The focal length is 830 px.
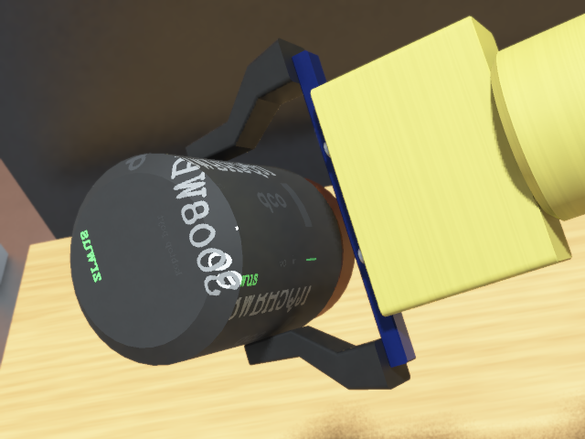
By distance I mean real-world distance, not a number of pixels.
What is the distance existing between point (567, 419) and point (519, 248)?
13.80 inches

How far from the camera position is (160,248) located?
23.3 centimetres

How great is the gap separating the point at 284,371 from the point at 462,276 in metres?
0.392

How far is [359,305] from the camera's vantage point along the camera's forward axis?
628 mm

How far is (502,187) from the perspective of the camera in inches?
8.79

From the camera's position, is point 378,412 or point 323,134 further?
point 378,412

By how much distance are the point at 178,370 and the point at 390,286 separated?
1.371ft

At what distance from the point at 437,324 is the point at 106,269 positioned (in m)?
0.397

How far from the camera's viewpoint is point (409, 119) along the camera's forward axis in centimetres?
23.5

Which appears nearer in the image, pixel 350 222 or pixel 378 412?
pixel 350 222

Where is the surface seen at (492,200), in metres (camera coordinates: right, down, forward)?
(0.054, -0.005, 0.224)

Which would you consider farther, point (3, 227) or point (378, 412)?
point (3, 227)

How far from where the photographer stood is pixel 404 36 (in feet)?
2.229

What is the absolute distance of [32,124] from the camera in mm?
734

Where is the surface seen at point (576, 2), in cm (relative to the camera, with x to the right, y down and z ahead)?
(22.8, -17.4, 66.2)

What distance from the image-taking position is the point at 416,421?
554 millimetres

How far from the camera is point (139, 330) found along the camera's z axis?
0.776ft
